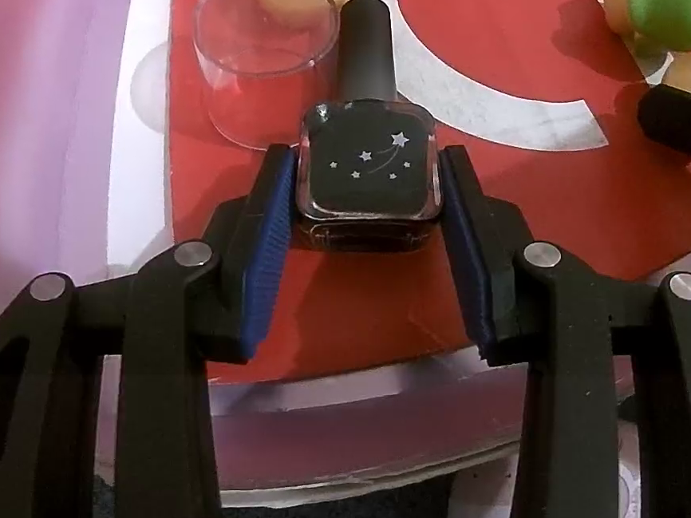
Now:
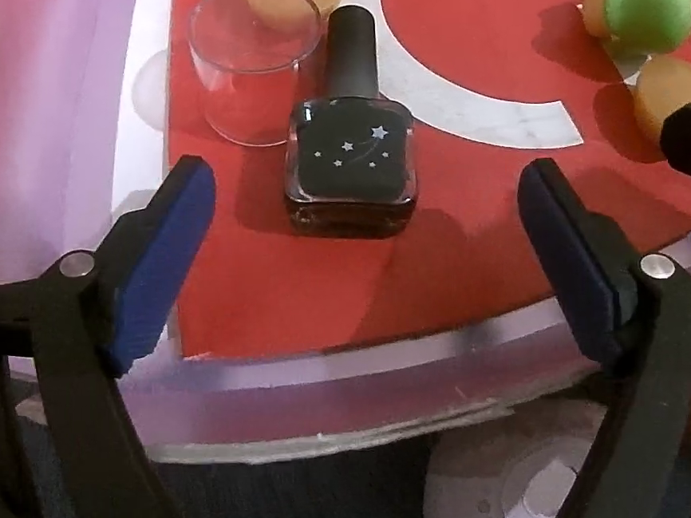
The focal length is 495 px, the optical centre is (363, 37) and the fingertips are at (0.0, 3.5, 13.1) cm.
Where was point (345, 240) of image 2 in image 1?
[360, 256]
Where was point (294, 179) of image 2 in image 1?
[307, 190]
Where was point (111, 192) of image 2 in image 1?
[107, 197]
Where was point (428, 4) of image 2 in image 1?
out of view
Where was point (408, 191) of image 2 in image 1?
[432, 204]
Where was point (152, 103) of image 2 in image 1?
[151, 102]
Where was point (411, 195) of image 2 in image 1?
[435, 208]
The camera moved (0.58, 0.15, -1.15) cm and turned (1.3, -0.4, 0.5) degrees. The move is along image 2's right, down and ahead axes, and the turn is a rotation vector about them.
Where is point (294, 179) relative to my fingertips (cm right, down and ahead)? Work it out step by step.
Match in image 1: (307, 190)
Lens distortion: small
With the camera's turn undone = (307, 190) rotated by (-1.3, 0.4, -0.5) degrees = (311, 203)
Shift in y = 203 - 179 = 24 px
Pixels from centre = 203 - 37 = 166 px
Depth = (focal length * move down - pixels from centre * move ahead) / shift = (495 * 0.15 - 166 * (-1.15)) / 24 = (74.25 - (-190.9)) / 24 = 265.15 / 24 = 11.0 cm
Right of the camera: about -1.6 cm
Down from the camera: about 3.3 cm
Offset = (right, down, depth) - fingertips = (-1.6, 3.3, 11.0) - (0.0, 3.5, 13.1) = (-1.6, -0.2, -2.1) cm
Between the fingers? yes
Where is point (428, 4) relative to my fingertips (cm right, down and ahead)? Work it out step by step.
Match in image 1: out of view, so can't triangulate
Depth: about 19.4 cm
Right of the camera = (x - centre x) * depth / focal length = (428 - 363) * 19.4 / 495 = 2.5 cm
Down from the camera = (y - centre y) * depth / focal length = (4 - 37) * 19.4 / 495 = -1.3 cm
Offset = (right, down, depth) - fingertips = (2.5, -1.3, 19.4) - (0.0, 3.5, 13.1) = (2.5, -4.8, 6.3) cm
Between the fingers? no
